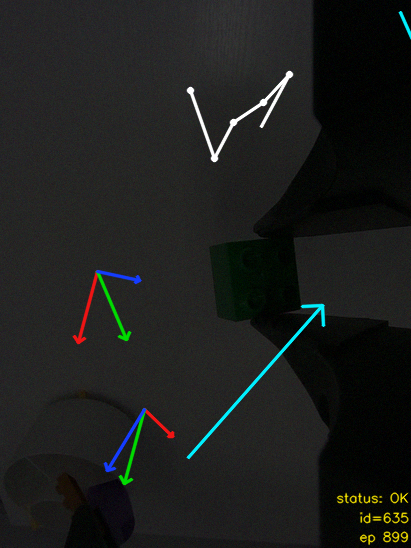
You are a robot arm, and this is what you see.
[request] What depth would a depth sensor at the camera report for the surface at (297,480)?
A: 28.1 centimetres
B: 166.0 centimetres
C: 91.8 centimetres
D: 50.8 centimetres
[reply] D
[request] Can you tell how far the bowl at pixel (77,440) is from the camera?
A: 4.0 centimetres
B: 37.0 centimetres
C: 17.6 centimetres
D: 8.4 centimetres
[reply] B
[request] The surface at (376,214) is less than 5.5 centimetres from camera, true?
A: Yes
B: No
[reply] B
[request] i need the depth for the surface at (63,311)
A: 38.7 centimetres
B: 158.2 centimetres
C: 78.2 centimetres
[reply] A
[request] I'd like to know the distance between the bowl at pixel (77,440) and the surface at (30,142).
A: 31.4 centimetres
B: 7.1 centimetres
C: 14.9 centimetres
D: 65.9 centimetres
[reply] A
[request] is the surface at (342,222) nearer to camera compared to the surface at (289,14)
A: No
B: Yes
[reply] B
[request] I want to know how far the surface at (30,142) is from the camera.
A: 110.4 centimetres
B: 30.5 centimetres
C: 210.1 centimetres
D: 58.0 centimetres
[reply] B
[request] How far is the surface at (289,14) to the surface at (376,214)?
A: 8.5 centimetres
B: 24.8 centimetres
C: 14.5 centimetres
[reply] B
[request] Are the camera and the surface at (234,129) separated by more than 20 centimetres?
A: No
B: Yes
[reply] B
